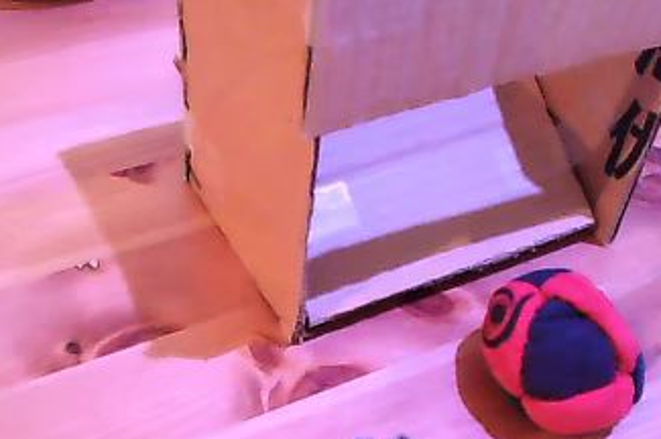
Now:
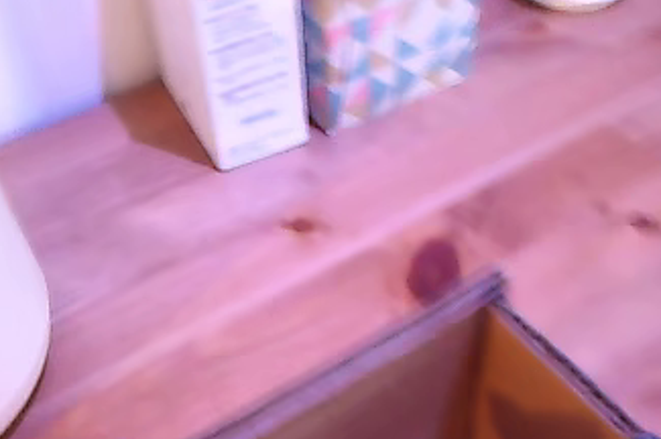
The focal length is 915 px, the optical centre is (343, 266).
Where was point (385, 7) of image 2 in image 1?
out of view
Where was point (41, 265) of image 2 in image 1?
out of view
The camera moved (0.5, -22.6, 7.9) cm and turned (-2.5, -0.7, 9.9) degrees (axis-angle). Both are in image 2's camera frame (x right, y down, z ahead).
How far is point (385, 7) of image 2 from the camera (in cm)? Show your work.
In image 1: out of view, so can't triangulate
Estimated depth: about 47.1 cm
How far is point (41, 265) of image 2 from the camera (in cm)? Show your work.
In image 1: out of view, so can't triangulate
Estimated depth: about 46.1 cm
